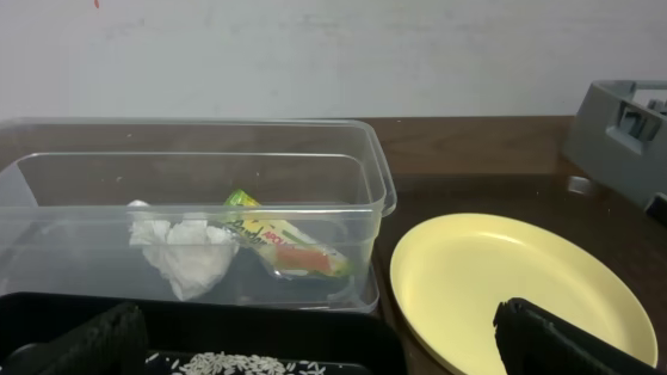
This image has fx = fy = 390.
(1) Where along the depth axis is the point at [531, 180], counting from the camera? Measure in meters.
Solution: It's 0.470 meters away.
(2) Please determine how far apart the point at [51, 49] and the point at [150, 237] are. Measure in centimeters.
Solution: Somewhere around 43.1 centimeters.
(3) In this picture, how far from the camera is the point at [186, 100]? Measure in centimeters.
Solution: Around 56.6 centimeters.
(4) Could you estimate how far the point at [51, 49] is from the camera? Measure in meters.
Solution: 0.506 meters, roughly.
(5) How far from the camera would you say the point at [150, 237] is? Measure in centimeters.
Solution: 24.6 centimeters or so.
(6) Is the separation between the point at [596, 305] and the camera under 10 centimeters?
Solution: No
